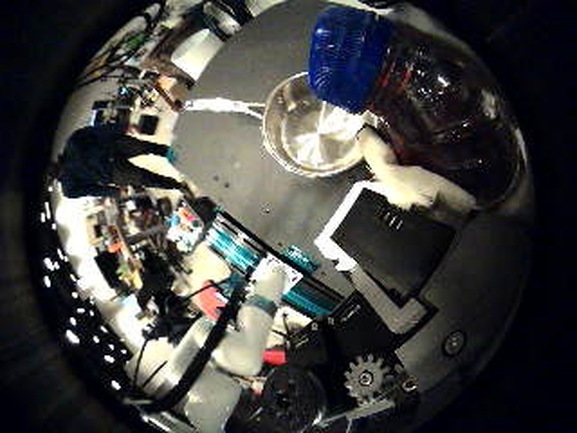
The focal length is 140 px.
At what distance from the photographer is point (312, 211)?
305 mm

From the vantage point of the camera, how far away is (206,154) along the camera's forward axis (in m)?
0.340

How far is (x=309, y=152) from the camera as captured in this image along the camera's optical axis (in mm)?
264

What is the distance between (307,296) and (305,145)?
0.531 metres

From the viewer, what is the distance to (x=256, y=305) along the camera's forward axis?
1.065 feet

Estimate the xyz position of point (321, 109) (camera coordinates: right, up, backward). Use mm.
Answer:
(68, 210, -234)

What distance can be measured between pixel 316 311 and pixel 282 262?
0.984 feet

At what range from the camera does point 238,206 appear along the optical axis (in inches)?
13.77

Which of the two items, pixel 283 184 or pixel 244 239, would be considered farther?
pixel 244 239

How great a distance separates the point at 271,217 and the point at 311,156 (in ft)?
0.542

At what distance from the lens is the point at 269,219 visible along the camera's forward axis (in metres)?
0.334

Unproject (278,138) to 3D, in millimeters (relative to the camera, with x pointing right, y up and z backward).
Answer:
(-18, 151, -256)

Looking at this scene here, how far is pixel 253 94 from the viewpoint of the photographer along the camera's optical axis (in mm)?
273

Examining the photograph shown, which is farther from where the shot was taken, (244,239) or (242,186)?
(244,239)

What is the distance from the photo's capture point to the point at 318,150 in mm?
258

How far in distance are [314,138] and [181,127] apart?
0.443m

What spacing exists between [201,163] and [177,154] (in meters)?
0.134

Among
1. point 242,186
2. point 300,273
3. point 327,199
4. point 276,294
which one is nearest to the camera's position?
point 327,199

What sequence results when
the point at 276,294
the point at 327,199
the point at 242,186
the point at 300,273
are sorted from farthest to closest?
the point at 300,273 > the point at 276,294 > the point at 242,186 > the point at 327,199

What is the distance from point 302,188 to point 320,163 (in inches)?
2.66

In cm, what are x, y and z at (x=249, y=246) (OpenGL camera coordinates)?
(-13.5, -11.6, -47.6)

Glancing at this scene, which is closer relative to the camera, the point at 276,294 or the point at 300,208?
the point at 300,208

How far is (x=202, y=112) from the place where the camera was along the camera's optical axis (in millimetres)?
313
